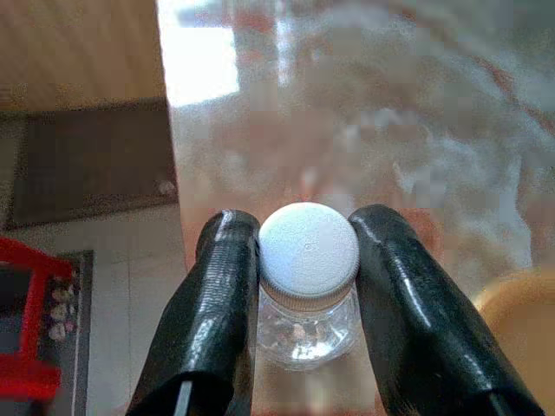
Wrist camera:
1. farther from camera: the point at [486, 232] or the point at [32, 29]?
point at [32, 29]
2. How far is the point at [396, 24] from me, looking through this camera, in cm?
37.6
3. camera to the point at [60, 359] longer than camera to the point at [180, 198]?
yes
